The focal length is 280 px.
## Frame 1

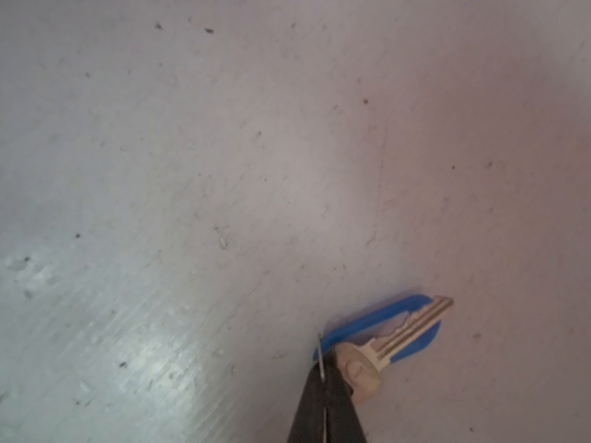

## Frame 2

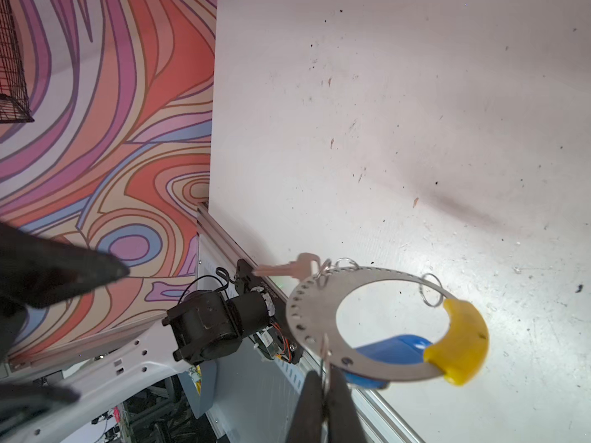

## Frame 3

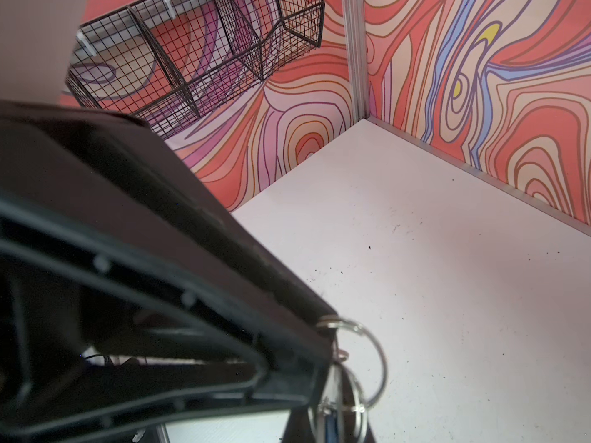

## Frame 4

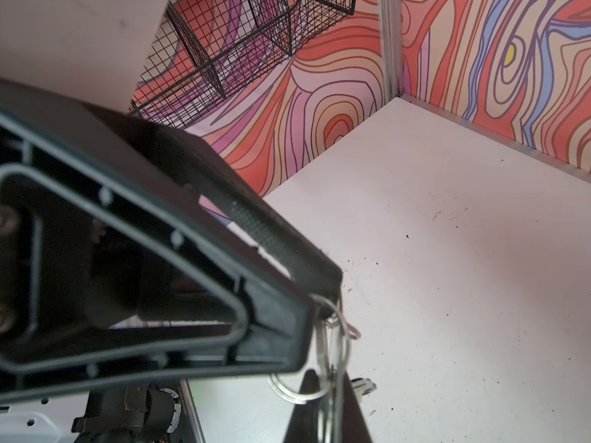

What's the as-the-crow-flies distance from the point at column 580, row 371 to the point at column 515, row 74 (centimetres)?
45.5 cm
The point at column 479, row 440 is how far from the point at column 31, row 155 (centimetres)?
44.2 cm
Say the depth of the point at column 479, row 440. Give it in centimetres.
30.5 cm
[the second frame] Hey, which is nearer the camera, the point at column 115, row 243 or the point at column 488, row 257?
the point at column 488, row 257
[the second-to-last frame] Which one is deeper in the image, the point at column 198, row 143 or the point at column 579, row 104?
the point at column 198, row 143
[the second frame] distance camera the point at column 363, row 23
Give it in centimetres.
27.8 cm
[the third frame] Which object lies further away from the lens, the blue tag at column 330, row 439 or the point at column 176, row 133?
the point at column 176, row 133
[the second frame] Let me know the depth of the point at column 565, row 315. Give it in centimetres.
18.0 cm
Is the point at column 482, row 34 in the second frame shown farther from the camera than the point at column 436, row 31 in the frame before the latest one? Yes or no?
no
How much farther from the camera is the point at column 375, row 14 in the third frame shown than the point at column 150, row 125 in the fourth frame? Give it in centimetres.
52.1 cm
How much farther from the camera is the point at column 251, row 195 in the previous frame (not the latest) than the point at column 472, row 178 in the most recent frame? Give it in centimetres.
26.4 cm
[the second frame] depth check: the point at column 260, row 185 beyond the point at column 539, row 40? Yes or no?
yes
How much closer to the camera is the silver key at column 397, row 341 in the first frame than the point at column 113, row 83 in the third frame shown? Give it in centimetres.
38.5 cm
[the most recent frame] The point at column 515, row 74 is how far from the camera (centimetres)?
47.5 cm
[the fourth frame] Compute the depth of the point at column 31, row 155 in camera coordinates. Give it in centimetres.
5.8 cm
